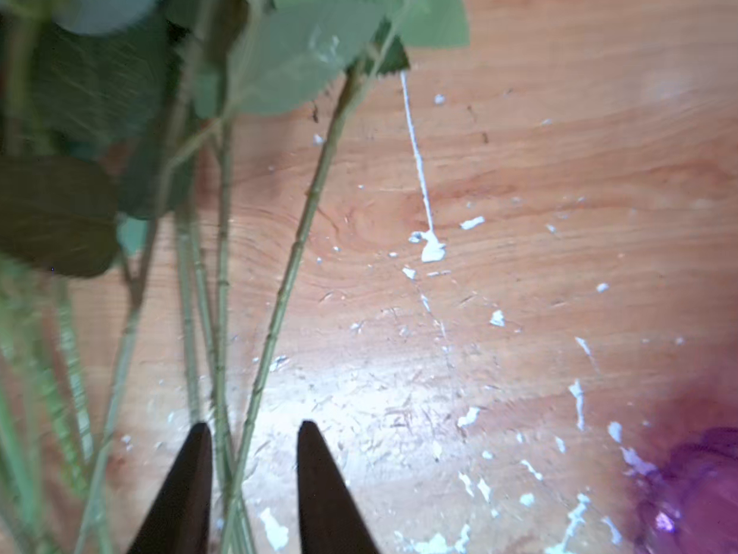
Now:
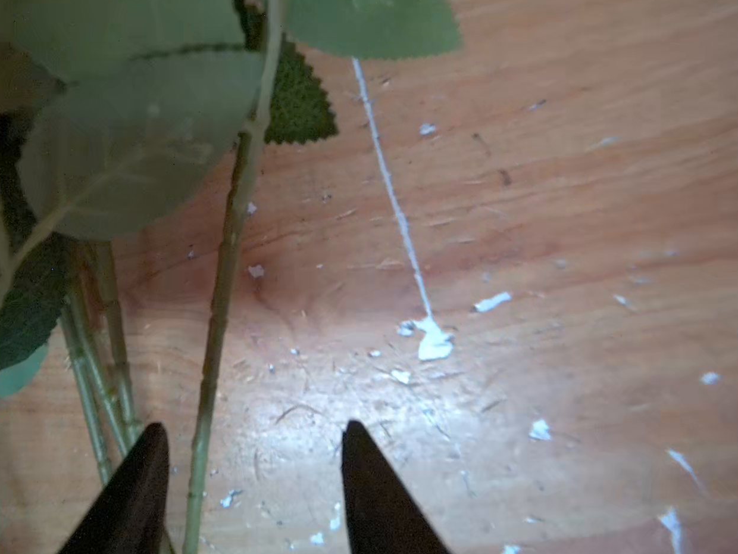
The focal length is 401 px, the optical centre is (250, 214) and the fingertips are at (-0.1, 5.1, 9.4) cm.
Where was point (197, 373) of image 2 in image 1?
[264, 260]
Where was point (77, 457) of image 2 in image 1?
[160, 324]
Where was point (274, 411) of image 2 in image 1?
[317, 294]
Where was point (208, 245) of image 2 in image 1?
[284, 163]
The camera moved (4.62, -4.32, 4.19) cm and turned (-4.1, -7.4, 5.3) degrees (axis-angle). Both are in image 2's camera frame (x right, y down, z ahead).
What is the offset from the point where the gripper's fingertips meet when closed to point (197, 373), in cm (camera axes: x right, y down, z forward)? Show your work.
Match in image 1: (264, 260)
Lens distortion: small
With the camera's turn undone = (264, 260) rotated by (4.1, 7.4, -5.3) degrees = (319, 228)
Disparity in y = 228 - 373 = -145 px
Pixels from centre = 228 - 214 = 14 px
Depth = (focal length * move down - pixels from centre * move ahead) / disparity = (401 * (-4.32) - 14 * 4.19) / (-145) = (-1732.32 - 58.66) / (-145) = -1790.98 / (-145) = 12.4 cm
Right of the camera ≈ -1.7 cm
Down from the camera ≈ 4.6 cm
From the fingertips = (right, down, depth) - fingertips = (-1.7, 4.6, 12.4) - (-0.1, 5.1, 9.4) = (-1.6, -0.5, 3.0) cm
Between the fingers? no
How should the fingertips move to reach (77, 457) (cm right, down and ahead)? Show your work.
Match in image 1: (160, 324)
Lens distortion: small
With the camera's turn undone = (160, 324) rotated by (4.1, 7.4, -5.3) degrees = (223, 297)
Disparity in y = 297 - 457 = -160 px
Pixels from centre = 297 - 214 = 83 px
Depth = (focal length * move down - pixels from centre * move ahead) / disparity = (401 * (-4.32) - 83 * 4.19) / (-160) = (-1732.32 - 347.77) / (-160) = -2080.09 / (-160) = 13.0 cm
Right of the camera ≈ -5.7 cm
Down from the camera ≈ 7.4 cm
From the fingertips = (right, down, depth) - fingertips = (-5.7, 7.4, 13.0) - (-0.1, 5.1, 9.4) = (-5.6, 2.3, 3.6) cm
Between the fingers? no
